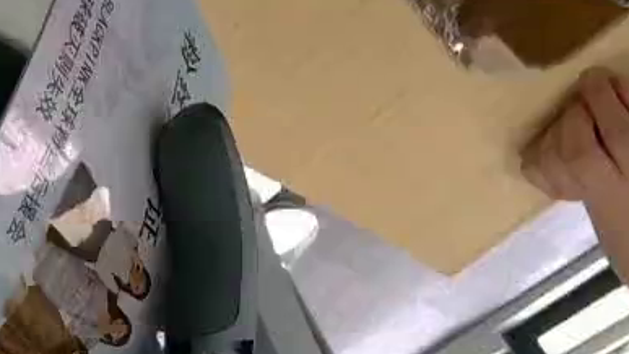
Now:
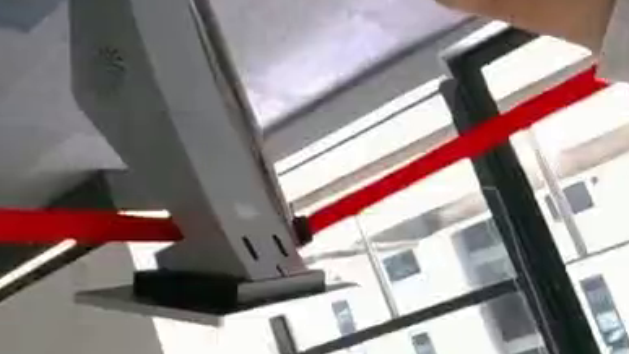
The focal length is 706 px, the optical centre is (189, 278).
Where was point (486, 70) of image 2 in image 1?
[542, 340]
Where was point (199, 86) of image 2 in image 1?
out of view
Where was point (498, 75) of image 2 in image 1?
[552, 343]
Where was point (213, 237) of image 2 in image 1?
out of view
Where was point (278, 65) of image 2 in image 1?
[346, 351]
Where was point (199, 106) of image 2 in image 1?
out of view
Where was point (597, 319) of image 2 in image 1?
out of view
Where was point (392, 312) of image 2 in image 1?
out of view
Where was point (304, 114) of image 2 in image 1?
out of view
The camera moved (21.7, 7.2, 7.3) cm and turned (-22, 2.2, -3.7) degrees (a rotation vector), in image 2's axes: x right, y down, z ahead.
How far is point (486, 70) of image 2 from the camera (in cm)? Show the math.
Same point in image 1: (542, 340)
Lens distortion: small
Corrected for the turn = (542, 340) rotated by (22, -2.2, 3.7) degrees = (524, 87)
Disparity in x = 524 - 486 = 38 px
Pixels from centre = 524 - 189 = 335 px
Depth = (focal length * move right - pixels from centre * move ahead) / disparity = (706 * 21.7 - 335 * 7.3) / 38 = (15320.2 - 2445.5) / 38 = 12874.7 / 38 = 338.8 cm
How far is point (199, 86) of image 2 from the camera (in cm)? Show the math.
Same point in image 1: out of view, so can't triangulate
Estimated depth ~ 136.7 cm
